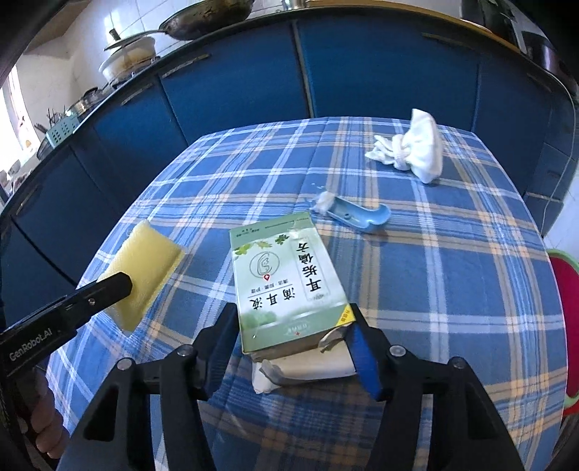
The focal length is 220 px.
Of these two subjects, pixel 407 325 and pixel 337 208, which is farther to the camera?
pixel 337 208

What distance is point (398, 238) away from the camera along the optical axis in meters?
0.154

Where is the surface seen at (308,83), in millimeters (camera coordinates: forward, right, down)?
(412, 43, -393)

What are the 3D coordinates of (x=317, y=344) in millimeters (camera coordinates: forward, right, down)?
(103, 14, 46)

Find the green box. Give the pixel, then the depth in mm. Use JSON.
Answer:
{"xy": [282, 279], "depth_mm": 116}

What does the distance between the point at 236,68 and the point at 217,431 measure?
621 mm

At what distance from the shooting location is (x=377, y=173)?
0.206 meters

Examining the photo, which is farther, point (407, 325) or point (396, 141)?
point (396, 141)

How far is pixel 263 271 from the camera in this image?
0.121 m

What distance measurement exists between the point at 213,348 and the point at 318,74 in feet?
1.792

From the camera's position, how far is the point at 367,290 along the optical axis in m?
0.134

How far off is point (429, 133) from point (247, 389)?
247 mm

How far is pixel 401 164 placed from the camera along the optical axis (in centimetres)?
18.6

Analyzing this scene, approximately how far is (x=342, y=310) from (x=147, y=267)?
0.144m

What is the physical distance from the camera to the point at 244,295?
114 mm

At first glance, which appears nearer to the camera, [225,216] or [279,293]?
[279,293]

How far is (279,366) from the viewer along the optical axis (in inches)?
4.01

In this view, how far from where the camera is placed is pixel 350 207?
0.168 m
